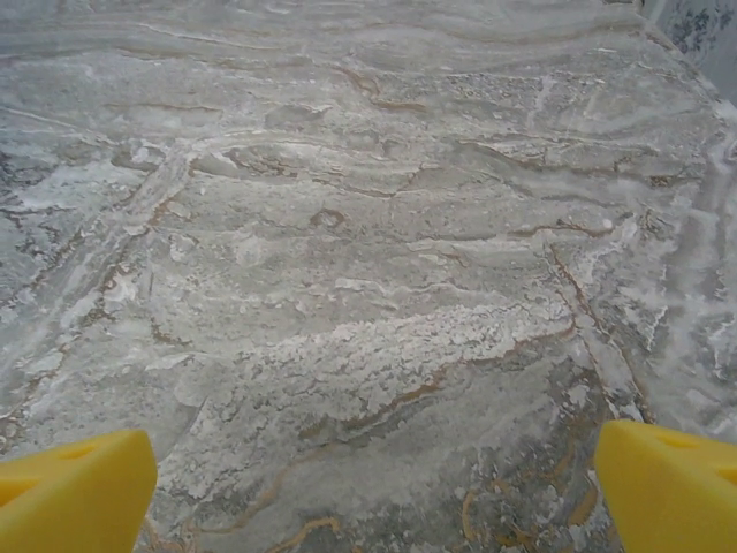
What's the depth to the point at (86, 157), in cm? Format: JSON
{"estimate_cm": 22.2}
How far is the point at (58, 101) to the point at (704, 392), in cm? Format: JSON
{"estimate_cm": 33.5}
what depth is the point at (74, 297) at
In cm, please. Format: JSON
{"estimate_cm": 17.4}
I'm trying to figure out if the point at (704, 392) or the point at (36, 52) is closer to the camera. Which? Format: JSON
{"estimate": "point at (704, 392)"}
The point at (166, 263) is how far from the camera, in cm? Format: JSON
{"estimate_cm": 18.4}
